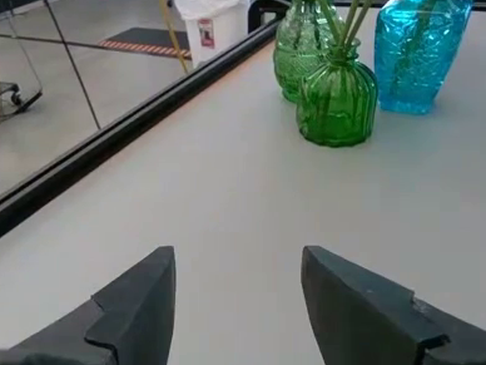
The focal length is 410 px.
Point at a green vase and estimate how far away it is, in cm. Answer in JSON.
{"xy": [337, 103], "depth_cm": 33.8}
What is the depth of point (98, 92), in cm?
299.6
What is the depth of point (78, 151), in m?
0.378
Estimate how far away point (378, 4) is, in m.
0.669
